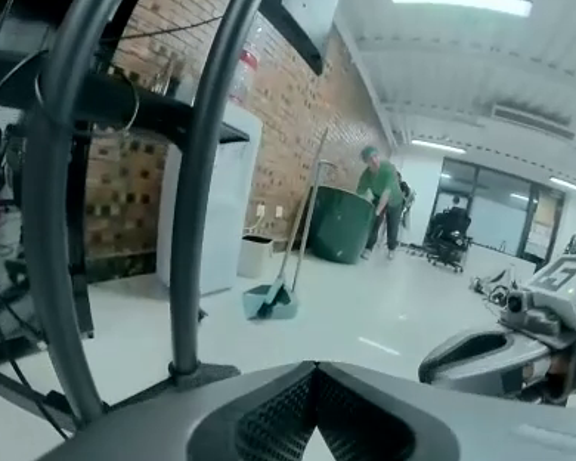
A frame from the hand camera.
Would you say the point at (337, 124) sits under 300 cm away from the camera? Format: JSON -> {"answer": true}
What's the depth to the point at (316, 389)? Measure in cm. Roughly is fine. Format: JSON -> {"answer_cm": 9}
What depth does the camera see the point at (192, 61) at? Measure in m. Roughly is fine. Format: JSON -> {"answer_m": 0.96}
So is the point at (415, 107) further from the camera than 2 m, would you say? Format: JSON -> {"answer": true}
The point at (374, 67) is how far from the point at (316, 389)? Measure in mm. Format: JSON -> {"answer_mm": 3743}
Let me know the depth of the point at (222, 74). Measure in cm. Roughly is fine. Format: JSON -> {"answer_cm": 29}
